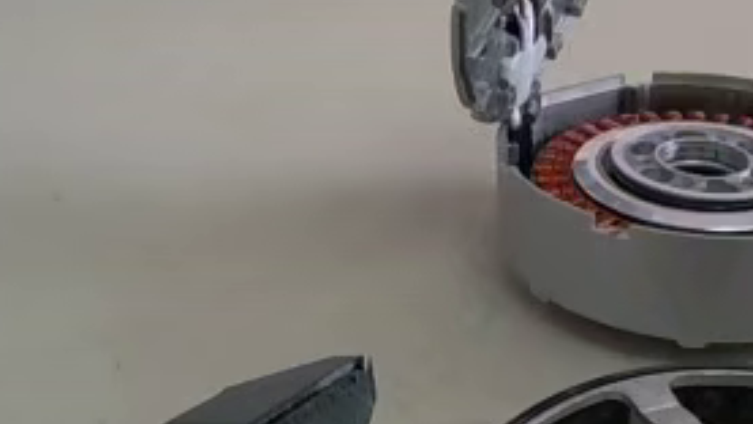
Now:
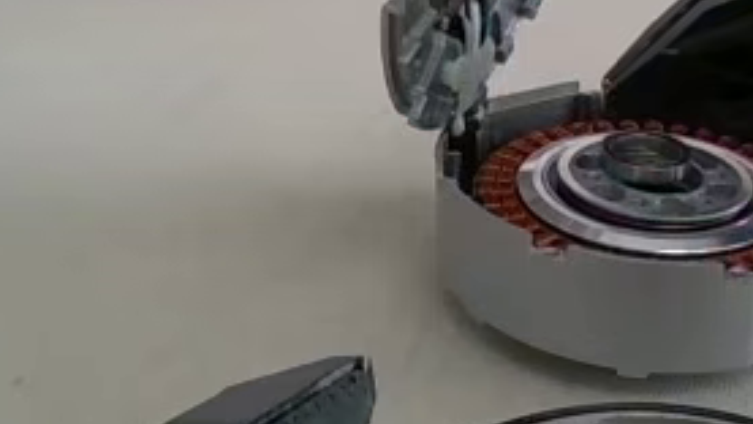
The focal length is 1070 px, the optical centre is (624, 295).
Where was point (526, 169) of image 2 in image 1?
[580, 158]
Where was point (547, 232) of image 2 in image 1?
[607, 213]
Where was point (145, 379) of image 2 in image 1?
[236, 361]
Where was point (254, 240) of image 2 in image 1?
[323, 233]
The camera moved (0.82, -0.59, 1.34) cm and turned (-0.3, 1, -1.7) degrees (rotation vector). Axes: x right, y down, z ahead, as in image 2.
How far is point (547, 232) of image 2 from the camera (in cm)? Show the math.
Same point in image 1: (607, 213)
Lens distortion: small
Corrected for the turn = (607, 213) rotated by (0.3, -1, 1.7) degrees = (591, 207)
Disparity in x = 591 - 547 = 44 px
Pixels from centre = 591 - 624 = -33 px
Depth = (focal length · move right - pixels from centre · move ahead) / disparity = (1070 · 0.82 - (-33) · 1.34) / 44 = (877.4 - (-44.22)) / 44 = 921.62 / 44 = 20.9 cm
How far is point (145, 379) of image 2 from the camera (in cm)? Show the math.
Same point in image 1: (236, 361)
Lens distortion: small
Corrected for the turn = (236, 361) rotated by (0.3, -1, 1.7) degrees = (213, 344)
Disparity in x = 213 - 145 = 68 px
Pixels from centre = 213 - 624 = -411 px
Depth = (focal length · move right - pixels from centre · move ahead) / disparity = (1070 · 0.82 - (-411) · 1.34) / 68 = (877.4 - (-550.74)) / 68 = 1428.14 / 68 = 21.0 cm
